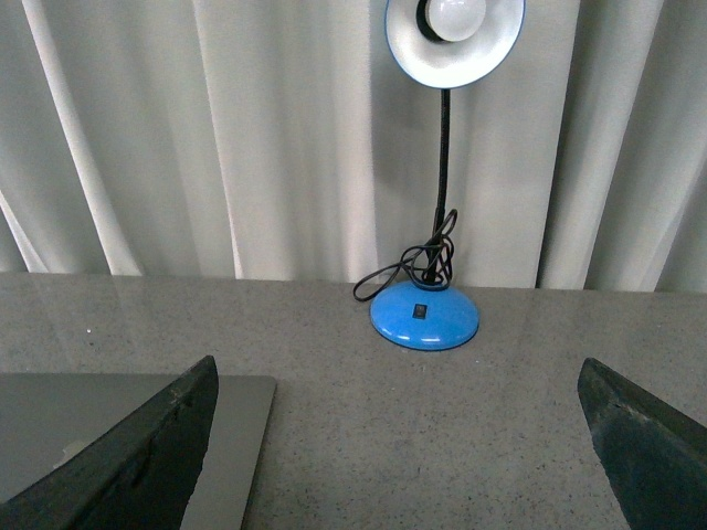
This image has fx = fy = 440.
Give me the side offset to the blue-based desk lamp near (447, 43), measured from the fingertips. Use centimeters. right by 7.3
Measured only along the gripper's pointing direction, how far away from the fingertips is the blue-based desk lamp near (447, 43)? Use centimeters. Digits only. 35.8
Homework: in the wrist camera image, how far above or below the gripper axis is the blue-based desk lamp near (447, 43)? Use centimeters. up by 5.0
